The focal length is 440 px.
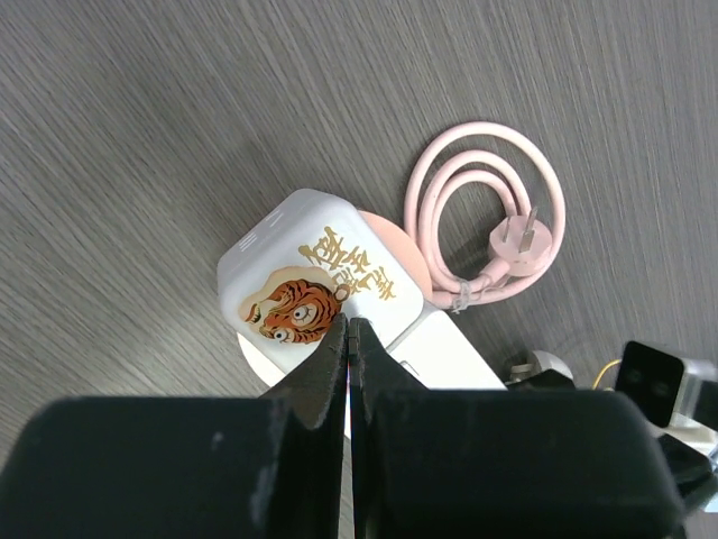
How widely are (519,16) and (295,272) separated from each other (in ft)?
0.710

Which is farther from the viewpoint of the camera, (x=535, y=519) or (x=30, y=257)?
(x=30, y=257)

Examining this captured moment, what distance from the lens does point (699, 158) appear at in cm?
37.8

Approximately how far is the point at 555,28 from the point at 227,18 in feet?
0.654

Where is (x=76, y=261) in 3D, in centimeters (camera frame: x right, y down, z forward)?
(-12.3, -0.5, 18.9)

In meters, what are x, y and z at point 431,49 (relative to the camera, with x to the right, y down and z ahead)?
(0.038, -0.119, 0.235)

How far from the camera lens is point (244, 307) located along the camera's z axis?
14.6 centimetres

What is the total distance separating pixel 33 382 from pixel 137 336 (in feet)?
0.152

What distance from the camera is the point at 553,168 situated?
301 millimetres

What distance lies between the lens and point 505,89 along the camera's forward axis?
0.264 m

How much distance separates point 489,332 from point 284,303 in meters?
0.212

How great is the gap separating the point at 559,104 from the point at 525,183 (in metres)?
0.055

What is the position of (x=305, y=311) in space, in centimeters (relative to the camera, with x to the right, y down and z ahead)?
(-1.8, 1.3, 15.0)

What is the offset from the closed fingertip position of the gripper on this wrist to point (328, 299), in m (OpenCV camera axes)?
(-0.008, -0.009, 0.002)

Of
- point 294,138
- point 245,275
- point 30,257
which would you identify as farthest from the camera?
point 294,138

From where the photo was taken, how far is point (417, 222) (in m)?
0.264

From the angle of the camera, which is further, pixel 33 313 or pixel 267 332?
pixel 33 313

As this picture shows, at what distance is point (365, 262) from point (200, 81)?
0.113 m

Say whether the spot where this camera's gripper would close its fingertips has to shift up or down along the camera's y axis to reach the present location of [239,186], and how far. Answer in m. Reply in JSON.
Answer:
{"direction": "up", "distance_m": 0.059}

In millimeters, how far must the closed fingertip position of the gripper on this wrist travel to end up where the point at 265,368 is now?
94

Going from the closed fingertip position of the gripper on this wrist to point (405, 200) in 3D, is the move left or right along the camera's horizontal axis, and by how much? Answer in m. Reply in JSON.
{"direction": "right", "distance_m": 0.030}

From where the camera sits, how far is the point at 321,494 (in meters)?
0.062

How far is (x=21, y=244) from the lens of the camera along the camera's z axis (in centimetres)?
17.8

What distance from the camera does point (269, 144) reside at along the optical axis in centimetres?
21.1

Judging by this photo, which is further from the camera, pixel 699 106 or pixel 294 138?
pixel 699 106

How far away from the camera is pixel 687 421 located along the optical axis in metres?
0.242

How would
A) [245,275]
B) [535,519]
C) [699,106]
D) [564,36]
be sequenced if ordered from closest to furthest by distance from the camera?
1. [535,519]
2. [245,275]
3. [564,36]
4. [699,106]
